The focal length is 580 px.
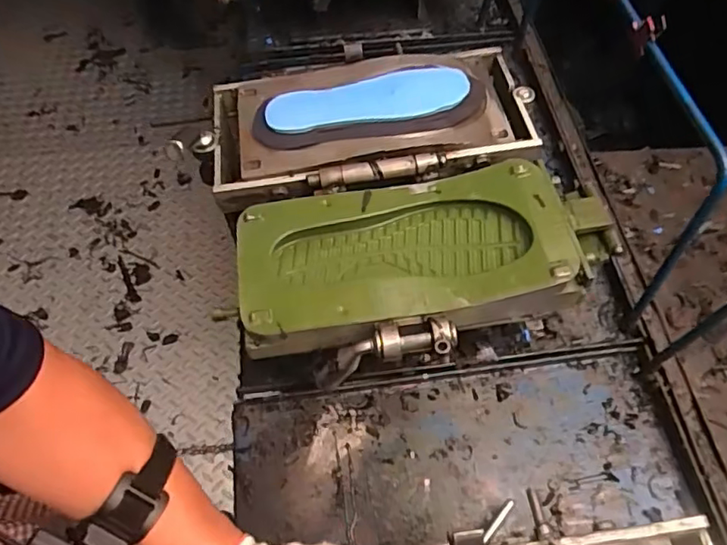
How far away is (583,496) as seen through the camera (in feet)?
2.095

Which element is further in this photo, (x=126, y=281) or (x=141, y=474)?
(x=126, y=281)

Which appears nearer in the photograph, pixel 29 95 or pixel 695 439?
pixel 695 439

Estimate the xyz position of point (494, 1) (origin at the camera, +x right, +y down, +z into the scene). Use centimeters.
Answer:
(24.6, -50.9, 108.0)

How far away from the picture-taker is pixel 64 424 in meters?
0.372

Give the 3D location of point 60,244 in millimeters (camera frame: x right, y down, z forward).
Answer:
(-992, -93, 1883)

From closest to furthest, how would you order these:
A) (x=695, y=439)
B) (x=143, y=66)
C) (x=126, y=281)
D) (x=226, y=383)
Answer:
(x=695, y=439)
(x=226, y=383)
(x=126, y=281)
(x=143, y=66)

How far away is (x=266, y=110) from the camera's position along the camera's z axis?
739mm

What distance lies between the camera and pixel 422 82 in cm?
73.4

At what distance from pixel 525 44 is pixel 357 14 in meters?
0.319

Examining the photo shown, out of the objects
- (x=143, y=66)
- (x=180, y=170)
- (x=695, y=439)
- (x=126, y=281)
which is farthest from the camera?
(x=143, y=66)

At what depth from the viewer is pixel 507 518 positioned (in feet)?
2.015

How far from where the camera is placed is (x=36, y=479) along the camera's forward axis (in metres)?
0.373

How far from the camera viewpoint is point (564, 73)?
1622 mm

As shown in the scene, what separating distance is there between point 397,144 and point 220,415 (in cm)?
102.3

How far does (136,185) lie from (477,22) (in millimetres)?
1368

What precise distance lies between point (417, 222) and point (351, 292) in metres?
0.128

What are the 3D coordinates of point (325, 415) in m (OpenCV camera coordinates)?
(-0.046, 0.174, 0.698)

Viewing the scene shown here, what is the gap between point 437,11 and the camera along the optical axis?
1.078 meters

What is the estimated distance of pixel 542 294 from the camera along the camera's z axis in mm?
587

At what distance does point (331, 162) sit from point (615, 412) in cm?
45.3

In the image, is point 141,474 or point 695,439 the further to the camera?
point 695,439

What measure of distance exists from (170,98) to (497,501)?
2.122m
